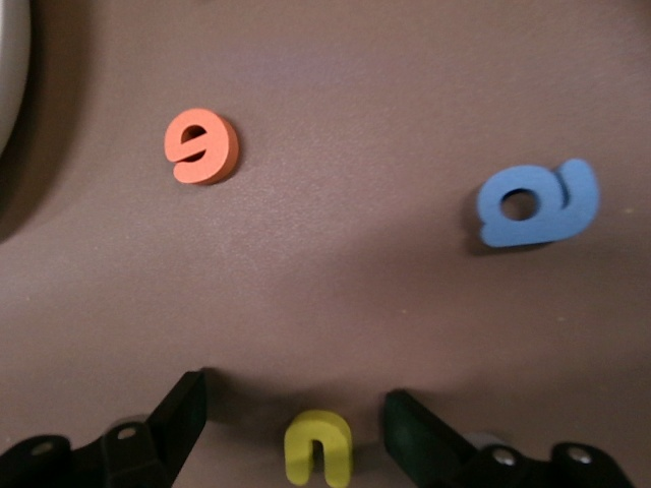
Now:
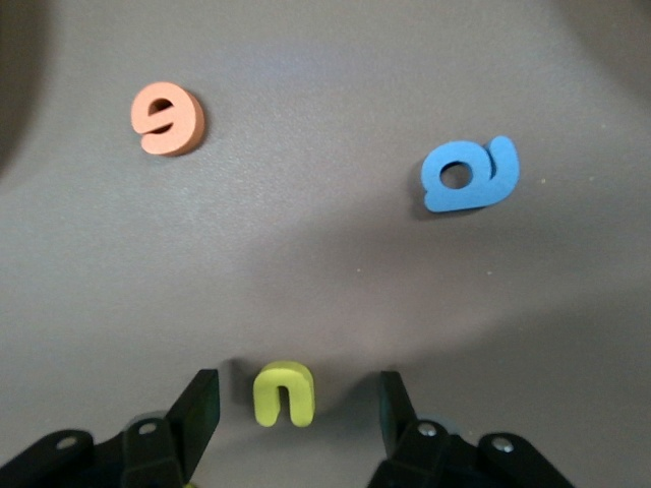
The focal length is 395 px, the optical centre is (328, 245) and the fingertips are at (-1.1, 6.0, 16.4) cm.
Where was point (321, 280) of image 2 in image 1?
[362, 321]
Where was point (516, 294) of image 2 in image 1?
[595, 345]
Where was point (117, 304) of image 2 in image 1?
[145, 339]
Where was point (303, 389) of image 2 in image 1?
[339, 445]
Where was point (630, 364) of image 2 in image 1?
out of view
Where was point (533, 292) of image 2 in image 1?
[618, 343]
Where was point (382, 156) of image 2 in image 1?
[432, 183]
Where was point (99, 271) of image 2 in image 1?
[129, 304]
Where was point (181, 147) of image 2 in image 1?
[213, 176]
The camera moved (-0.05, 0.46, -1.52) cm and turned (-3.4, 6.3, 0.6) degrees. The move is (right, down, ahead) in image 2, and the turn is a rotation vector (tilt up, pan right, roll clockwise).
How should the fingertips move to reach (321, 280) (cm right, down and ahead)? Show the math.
Same point in image 1: (362, 321)
Lens distortion: small
With the camera's turn undone = (362, 321) rotated by (3.4, -6.3, -0.6) degrees = (319, 297)
Shift in y = 297 − 280 = 17 px
Pixels from centre = 297 − 245 = 52 px
Depth = (focal length × move down − pixels from centre × move ahead) ÷ shift = (395 × 0.46 − 52 × (-1.52)) ÷ 17 = (181.7 − (-79.04)) ÷ 17 = 260.74 ÷ 17 = 15.3 cm
Right of the camera = (x − centre x) × depth ÷ focal length = (321 − 328) × 15.3 ÷ 395 = -0.3 cm
Down from the camera = (y − centre y) × depth ÷ focal length = (280 − 245) × 15.3 ÷ 395 = 1.4 cm
From the fingertips = (right, down, depth) − fingertips = (-0.3, 1.4, 15.3) − (-1.1, 6.0, 16.4) = (0.8, -4.6, -1.1) cm
Would the fingertips close on that exact spot? no
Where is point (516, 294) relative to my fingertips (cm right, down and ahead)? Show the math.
Same point in image 1: (595, 345)
Lens distortion: small
With the camera's turn undone = (595, 345) rotated by (3.4, -6.3, -0.6) degrees = (534, 313)
Shift in y = 313 − 294 = 19 px
Pixels from centre = 313 − 245 = 68 px
Depth = (focal length × move down − pixels from centre × move ahead) ÷ shift = (395 × 0.46 − 68 × (-1.52)) ÷ 19 = (181.7 − (-103.36)) ÷ 19 = 285.06 ÷ 19 = 15.0 cm
Right of the camera = (x − centre x) × depth ÷ focal length = (516 − 328) × 15.0 ÷ 395 = 7.1 cm
Down from the camera = (y − centre y) × depth ÷ focal length = (294 − 245) × 15.0 ÷ 395 = 1.9 cm
From the fingertips = (right, down, depth) − fingertips = (7.1, 1.9, 15.0) − (-1.1, 6.0, 16.4) = (8.2, -4.1, -1.4) cm
Would the fingertips close on that exact spot? no
